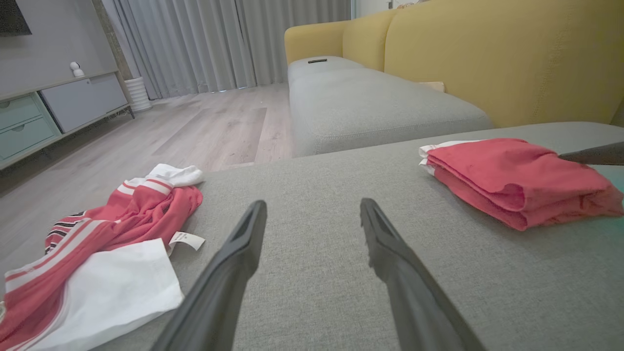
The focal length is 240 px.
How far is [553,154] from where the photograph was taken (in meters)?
0.26

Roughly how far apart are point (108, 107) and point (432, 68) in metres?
2.76

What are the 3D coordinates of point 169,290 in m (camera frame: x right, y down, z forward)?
(-0.126, 0.093, 0.207)

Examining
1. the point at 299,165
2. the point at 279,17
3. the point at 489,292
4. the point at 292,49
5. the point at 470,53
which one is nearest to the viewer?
the point at 489,292

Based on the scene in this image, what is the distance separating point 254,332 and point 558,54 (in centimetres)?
84.9

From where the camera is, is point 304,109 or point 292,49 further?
point 292,49

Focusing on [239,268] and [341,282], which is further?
[341,282]

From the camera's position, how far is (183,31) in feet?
10.32

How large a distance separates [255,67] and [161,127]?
186.0cm

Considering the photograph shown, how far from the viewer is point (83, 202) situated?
1.16 m

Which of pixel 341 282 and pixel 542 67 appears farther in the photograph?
pixel 542 67

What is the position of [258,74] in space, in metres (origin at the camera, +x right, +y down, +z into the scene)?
(-0.797, -1.660, 3.521)

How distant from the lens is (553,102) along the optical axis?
0.59m

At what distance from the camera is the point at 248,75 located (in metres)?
3.50

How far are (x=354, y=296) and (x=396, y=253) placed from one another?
14.7 cm

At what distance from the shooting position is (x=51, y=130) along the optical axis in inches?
63.58

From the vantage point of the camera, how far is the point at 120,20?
2.99m

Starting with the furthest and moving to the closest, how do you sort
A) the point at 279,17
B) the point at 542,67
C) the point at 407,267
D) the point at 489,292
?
1. the point at 279,17
2. the point at 542,67
3. the point at 489,292
4. the point at 407,267

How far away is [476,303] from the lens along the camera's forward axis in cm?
18.5

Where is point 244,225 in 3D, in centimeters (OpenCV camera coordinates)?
(-2.6, 1.5, 9.1)

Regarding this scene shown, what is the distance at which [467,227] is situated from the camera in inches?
9.64

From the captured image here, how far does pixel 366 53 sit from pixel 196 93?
9.157 ft

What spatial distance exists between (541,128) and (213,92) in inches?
152.19
